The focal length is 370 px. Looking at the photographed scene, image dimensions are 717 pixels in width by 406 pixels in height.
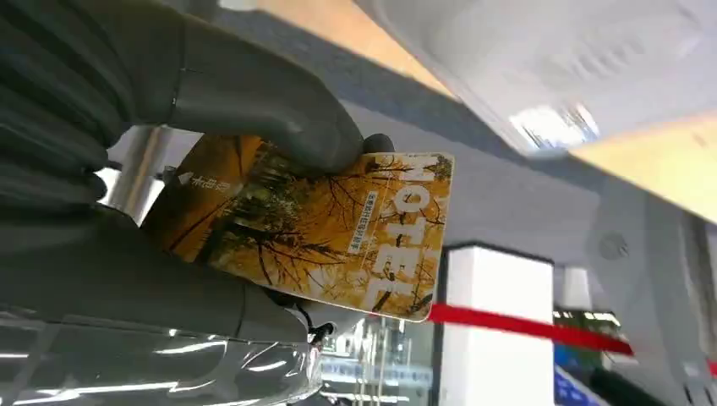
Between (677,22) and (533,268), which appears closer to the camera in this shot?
(677,22)

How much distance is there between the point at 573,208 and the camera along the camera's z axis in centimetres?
218.5

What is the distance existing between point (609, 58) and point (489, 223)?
9.037 feet

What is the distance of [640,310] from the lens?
1062 millimetres

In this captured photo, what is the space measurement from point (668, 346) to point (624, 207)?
421 mm

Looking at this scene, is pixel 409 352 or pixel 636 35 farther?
pixel 409 352

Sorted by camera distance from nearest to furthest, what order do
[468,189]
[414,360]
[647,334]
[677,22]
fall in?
1. [677,22]
2. [647,334]
3. [468,189]
4. [414,360]

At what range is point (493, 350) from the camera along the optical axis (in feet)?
10.34

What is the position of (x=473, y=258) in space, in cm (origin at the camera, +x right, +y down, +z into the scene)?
(103.3, 47.4, 330.8)

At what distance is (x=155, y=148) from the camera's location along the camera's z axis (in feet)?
2.35

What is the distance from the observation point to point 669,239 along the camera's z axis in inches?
44.79

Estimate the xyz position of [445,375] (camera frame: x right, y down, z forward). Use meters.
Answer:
(0.771, 1.510, 3.251)

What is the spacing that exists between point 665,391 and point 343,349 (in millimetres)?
2614

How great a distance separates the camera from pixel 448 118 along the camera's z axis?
1504mm

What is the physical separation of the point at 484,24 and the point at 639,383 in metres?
1.32

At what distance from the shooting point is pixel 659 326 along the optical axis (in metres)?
1.01

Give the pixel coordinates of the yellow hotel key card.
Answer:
(330, 233)

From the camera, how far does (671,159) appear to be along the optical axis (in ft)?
0.64
